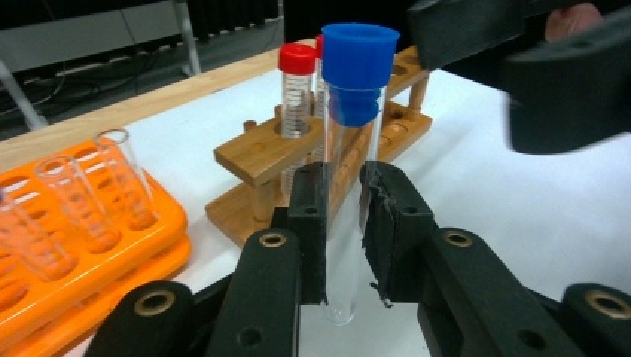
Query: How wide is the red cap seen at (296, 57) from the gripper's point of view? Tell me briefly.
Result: 1.9 cm
